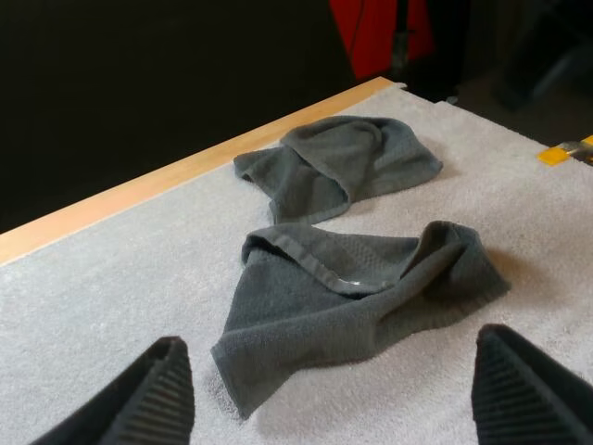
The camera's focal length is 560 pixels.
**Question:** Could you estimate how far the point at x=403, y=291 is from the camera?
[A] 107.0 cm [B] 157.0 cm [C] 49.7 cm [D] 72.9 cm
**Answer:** C

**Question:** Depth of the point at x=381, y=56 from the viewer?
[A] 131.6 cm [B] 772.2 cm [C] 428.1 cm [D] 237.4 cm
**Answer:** A

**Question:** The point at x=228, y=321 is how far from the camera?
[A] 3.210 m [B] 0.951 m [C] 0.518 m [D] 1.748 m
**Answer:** C

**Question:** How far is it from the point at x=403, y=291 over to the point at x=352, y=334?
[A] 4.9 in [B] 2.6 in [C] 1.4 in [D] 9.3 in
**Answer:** B

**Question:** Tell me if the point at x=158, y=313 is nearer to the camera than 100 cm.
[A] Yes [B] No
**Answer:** A

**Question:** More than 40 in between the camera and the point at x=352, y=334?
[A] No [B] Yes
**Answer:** A

